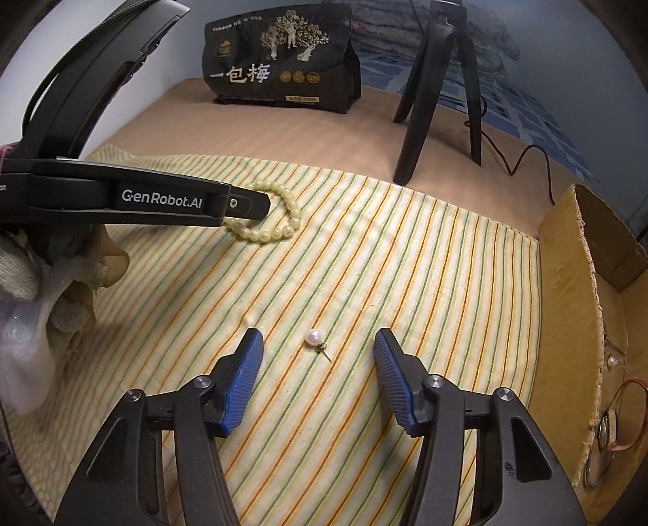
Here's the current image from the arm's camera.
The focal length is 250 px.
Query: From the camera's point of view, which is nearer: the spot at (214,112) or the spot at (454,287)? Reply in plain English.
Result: The spot at (454,287) is nearer the lens.
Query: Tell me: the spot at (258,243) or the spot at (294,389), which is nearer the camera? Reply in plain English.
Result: Looks like the spot at (294,389).
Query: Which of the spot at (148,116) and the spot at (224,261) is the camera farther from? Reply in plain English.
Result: The spot at (148,116), I'd say.
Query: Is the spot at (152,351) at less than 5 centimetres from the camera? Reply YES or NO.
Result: NO
